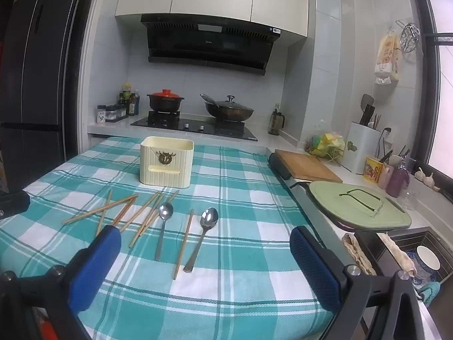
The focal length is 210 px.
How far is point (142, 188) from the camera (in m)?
0.598
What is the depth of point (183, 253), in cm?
37.5
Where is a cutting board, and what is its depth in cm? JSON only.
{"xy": [305, 167], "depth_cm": 73.2}
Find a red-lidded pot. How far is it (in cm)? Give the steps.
Location: (164, 100)
Edge pixels: (149, 100), (181, 100)
Size in pixels = 181 − 149 = 32 px
True size ≈ 20.5 cm
Distance from the camera = focal length × true size ÷ size in pixels = 210 × 20.5 ÷ 32 = 134.5 cm
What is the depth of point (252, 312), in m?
0.254
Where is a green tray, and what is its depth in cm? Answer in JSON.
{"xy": [366, 209], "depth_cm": 45.0}
